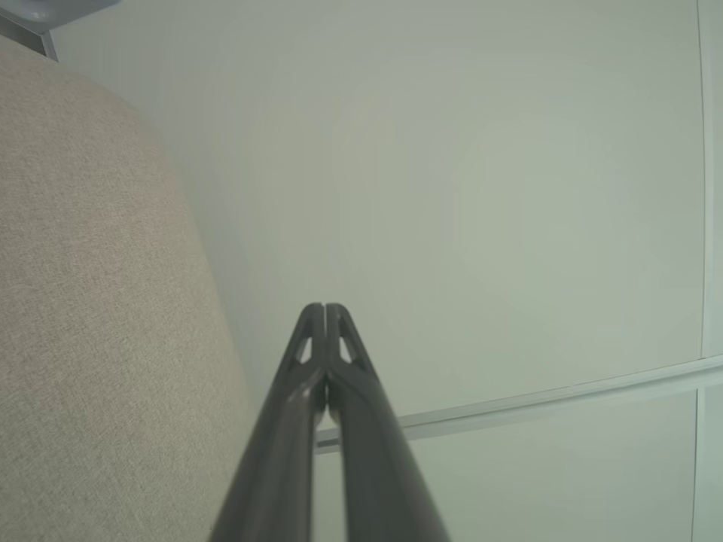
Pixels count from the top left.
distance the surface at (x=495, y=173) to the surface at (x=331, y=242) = 327 mm
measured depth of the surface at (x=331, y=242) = 725 mm
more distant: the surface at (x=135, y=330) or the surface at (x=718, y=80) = the surface at (x=718, y=80)
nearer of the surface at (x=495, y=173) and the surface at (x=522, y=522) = the surface at (x=495, y=173)
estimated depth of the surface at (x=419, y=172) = 702 mm
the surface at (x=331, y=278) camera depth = 740 mm
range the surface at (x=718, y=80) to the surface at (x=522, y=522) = 963 mm
